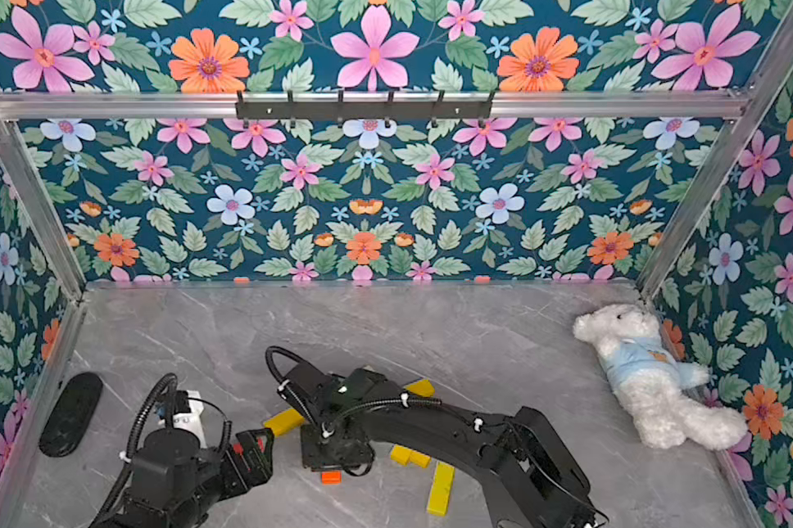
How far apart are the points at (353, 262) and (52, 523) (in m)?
0.713
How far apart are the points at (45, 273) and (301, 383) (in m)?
0.672
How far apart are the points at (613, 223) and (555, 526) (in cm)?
76.2
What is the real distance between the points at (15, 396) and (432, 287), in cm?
81.8
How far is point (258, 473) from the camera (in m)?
0.719
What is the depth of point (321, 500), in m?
0.935
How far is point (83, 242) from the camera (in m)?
1.190
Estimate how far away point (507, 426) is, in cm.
60.5
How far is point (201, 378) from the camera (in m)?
1.088
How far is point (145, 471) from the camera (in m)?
0.586
